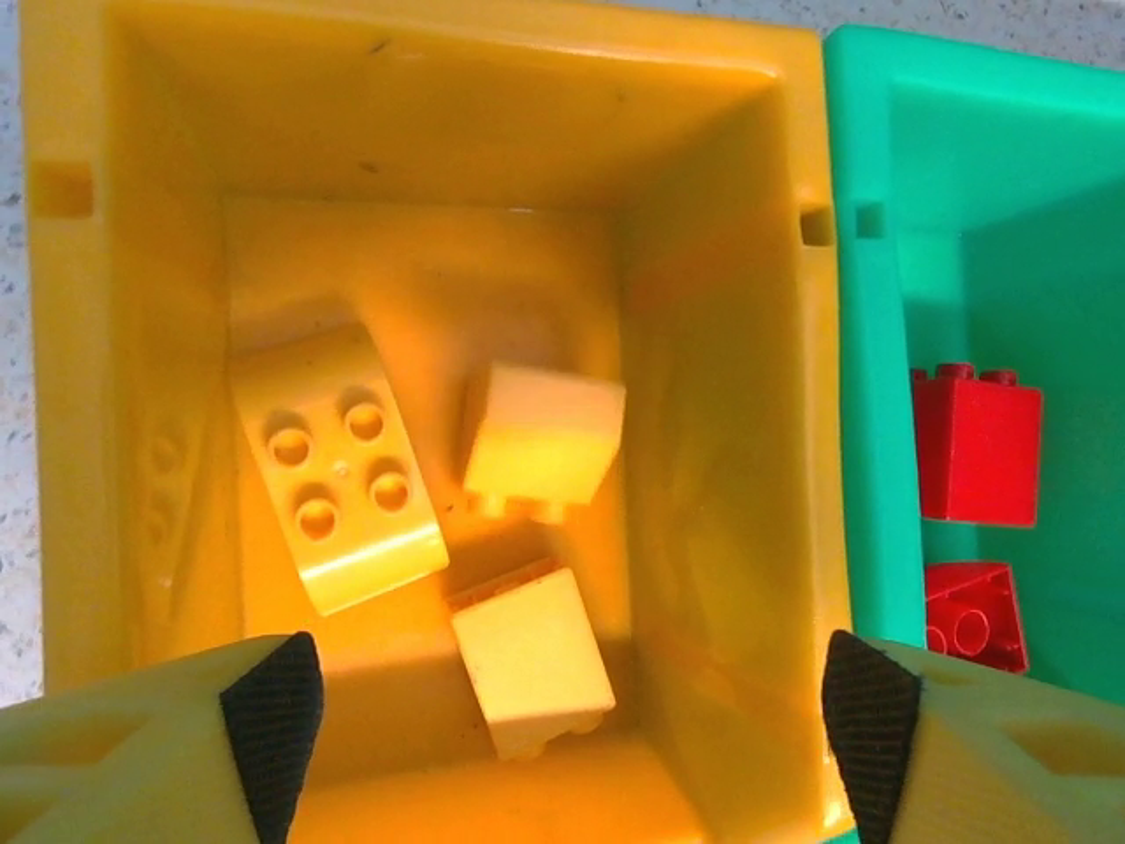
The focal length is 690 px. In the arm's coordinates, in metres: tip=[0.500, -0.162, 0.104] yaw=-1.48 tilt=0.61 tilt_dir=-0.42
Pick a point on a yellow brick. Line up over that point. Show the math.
Yellow brick: at (313, 400)
Where the gripper would land: (465, 570)
Gap right in the picture ≈ -0.037 m
Gap up in the picture ≈ 0.042 m
Picture right, in the arm's axes = (cos(yaw), sin(yaw)) = (cos(-1.48), sin(-1.48)) = (0.091, -0.996)
Picture up, in the arm's axes = (-sin(yaw), cos(yaw)) = (0.996, 0.091)
Move = gap right · picture right + gap up · picture up = -0.037 · (0.091, -0.996) + 0.042 · (0.996, 0.091) = (0.038, 0.041) m
Goal = tip + move = (0.500, -0.162) + (0.038, 0.041) = (0.538, -0.121) m
Distance to move = √(0.038² + 0.041²) = 0.056 m
Lined up to begin with (within 0.02 m)? 0.056 ≥ 0.02, so no
